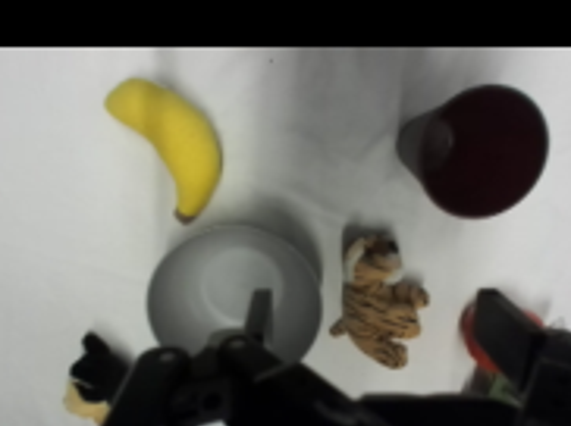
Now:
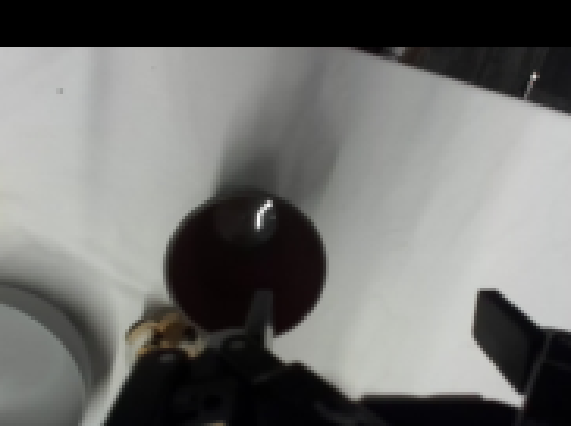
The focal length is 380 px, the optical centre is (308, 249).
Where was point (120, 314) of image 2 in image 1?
[323, 244]
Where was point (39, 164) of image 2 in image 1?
[258, 125]
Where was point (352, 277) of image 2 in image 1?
hidden
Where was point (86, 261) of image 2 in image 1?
[295, 201]
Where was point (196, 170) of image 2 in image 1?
[378, 108]
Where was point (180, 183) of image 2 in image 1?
[366, 122]
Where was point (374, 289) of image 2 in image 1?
[542, 195]
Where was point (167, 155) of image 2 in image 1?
[355, 99]
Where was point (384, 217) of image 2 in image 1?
hidden
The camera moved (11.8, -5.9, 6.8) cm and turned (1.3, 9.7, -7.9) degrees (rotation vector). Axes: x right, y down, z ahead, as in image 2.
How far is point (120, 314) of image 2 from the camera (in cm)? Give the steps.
In image 1: (323, 244)
Lens distortion: small
Without the rotation = (323, 244) rotated by (-1.3, -9.7, 7.9) degrees = (259, 250)
Disparity in x = 259 - 120 = 139 px
Pixels from centre = 259 - 308 = -49 px
Depth = (focal length * move right - pixels from centre * move ahead) / disparity = (380 * 11.8 - (-49) * 6.8) / 139 = (4484 - (-333.2)) / 139 = 4817.2 / 139 = 34.7 cm
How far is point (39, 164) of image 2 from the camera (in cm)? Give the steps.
In image 1: (258, 125)
Lens distortion: small
Without the rotation = (258, 125) rotated by (-1.3, -9.7, 7.9) degrees = (209, 120)
Disparity in x = 209 - 39 = 170 px
Pixels from centre = 209 - 308 = -99 px
Depth = (focal length * move right - pixels from centre * move ahead) / disparity = (380 * 11.8 - (-99) * 6.8) / 170 = (4484 - (-673.2)) / 170 = 5157.2 / 170 = 30.3 cm
